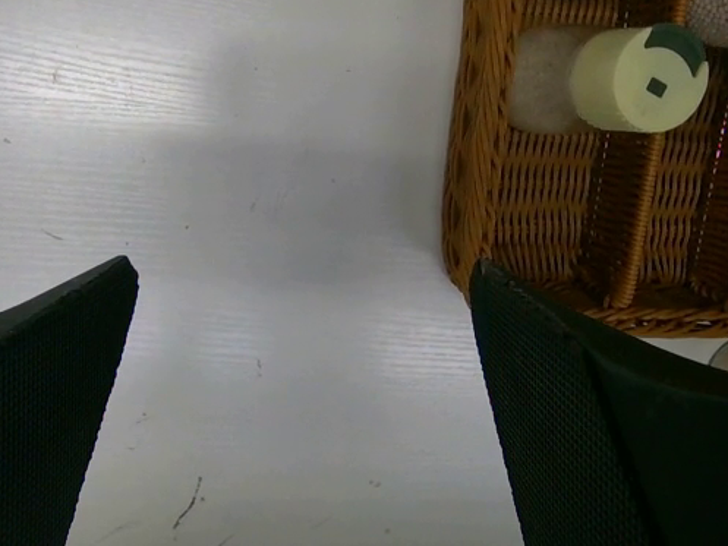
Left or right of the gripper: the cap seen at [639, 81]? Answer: right
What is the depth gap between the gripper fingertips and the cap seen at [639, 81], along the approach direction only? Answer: 114 millimetres
